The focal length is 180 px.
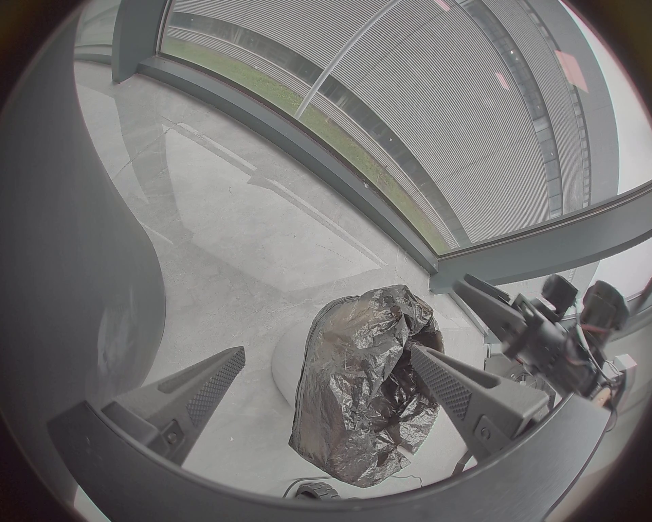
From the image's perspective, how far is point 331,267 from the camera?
423mm

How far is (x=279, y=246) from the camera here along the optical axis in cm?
35.9

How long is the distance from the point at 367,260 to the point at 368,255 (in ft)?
0.05

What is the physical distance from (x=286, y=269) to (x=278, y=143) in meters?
0.32

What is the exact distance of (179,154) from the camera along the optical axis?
0.25m

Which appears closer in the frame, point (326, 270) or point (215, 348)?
point (215, 348)

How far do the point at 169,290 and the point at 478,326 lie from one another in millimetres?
1807

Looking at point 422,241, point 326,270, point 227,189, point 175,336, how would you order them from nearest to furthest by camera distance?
point 175,336, point 227,189, point 326,270, point 422,241

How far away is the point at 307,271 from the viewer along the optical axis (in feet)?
1.26

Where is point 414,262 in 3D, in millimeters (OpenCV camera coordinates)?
(341, 5, 640)

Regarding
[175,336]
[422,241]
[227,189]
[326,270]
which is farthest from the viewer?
[422,241]

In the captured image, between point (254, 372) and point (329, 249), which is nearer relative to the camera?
point (254, 372)

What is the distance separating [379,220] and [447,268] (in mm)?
380

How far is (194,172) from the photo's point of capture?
0.893 ft

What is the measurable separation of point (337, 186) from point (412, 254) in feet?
1.24

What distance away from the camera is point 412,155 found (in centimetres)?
41.0

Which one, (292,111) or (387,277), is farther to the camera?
(387,277)

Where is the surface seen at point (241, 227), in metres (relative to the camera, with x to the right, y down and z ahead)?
(-0.166, -0.067, 0.321)

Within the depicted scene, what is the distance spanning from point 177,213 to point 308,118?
1.277 feet

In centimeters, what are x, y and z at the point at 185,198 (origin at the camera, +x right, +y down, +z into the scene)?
(-26.0, -11.7, 26.0)

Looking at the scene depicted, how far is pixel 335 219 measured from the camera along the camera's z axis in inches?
17.83

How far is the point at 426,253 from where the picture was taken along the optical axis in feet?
2.07

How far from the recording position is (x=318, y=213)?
0.43 m
